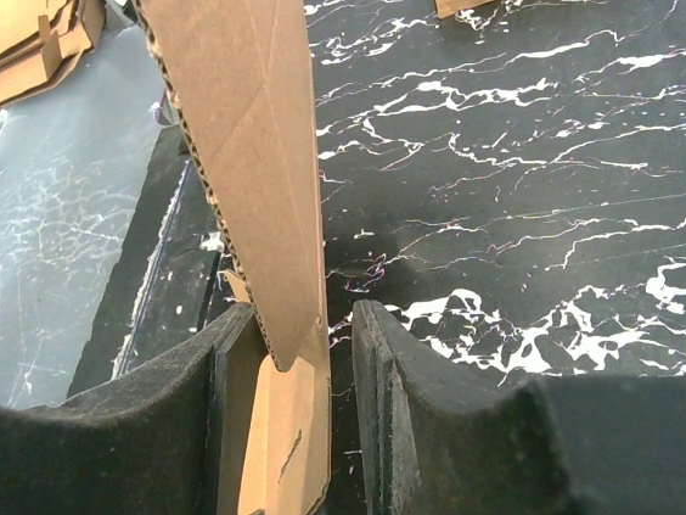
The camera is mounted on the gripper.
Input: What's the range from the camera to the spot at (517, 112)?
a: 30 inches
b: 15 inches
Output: b
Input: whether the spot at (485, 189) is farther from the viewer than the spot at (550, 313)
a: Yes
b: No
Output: a
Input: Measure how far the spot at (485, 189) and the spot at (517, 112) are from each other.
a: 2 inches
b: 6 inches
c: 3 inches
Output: c
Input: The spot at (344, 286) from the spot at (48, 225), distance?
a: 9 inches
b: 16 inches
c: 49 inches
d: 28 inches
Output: b
